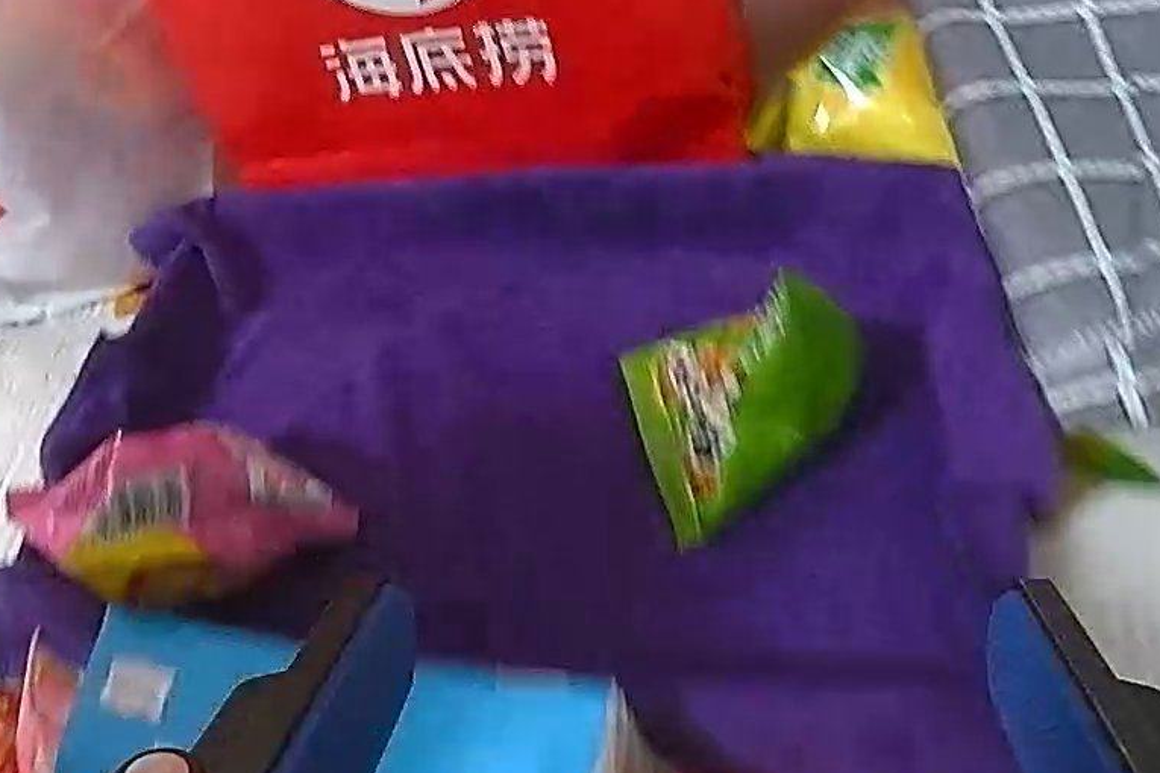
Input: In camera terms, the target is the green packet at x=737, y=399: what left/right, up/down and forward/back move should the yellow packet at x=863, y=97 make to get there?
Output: left by 5.4 centimetres; down by 11.4 centimetres; back by 8.7 centimetres
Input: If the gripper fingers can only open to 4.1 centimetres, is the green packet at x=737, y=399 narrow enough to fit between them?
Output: nope
